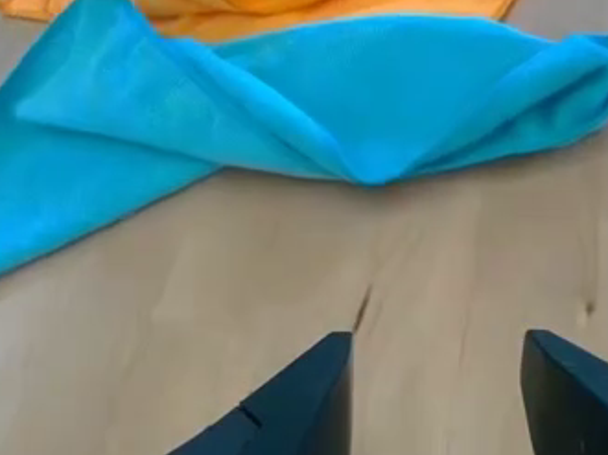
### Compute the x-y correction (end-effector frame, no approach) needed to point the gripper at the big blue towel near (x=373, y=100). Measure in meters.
left: 0.012; up: 0.031

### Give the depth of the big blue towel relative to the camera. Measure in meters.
0.281

